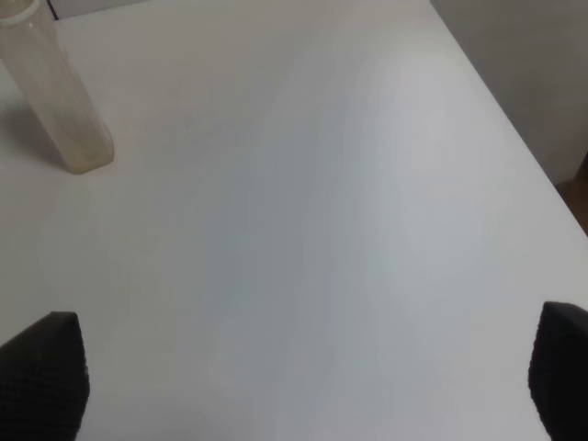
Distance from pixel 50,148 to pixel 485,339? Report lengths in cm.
40.0 centimetres
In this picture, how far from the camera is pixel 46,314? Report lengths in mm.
395 millimetres
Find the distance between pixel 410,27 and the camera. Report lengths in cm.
57.5 centimetres
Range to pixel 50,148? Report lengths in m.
0.506 metres
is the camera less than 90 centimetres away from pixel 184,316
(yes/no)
yes
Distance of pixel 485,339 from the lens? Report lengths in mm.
356 millimetres
